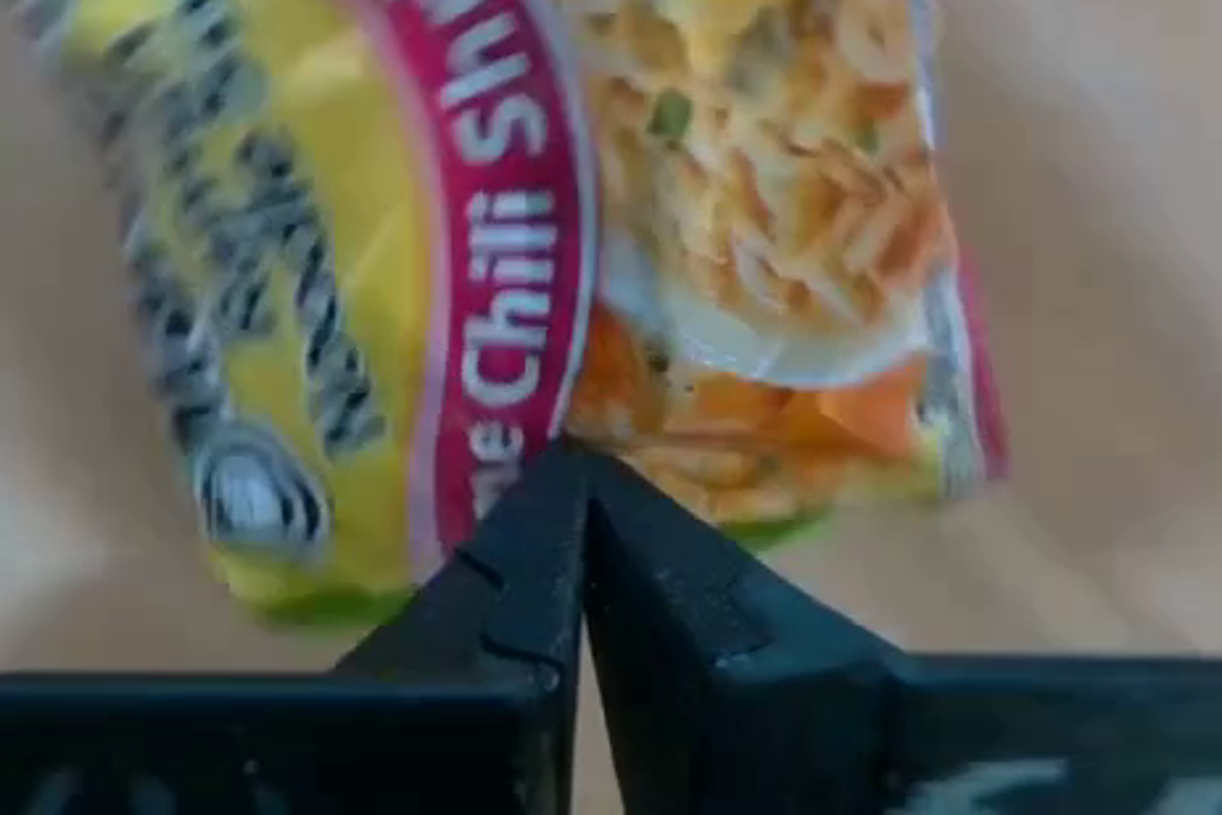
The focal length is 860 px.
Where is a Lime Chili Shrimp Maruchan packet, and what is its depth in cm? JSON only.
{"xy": [502, 104], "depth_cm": 10.2}
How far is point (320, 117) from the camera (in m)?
0.106
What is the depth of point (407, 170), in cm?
10.5
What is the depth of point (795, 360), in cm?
10.4
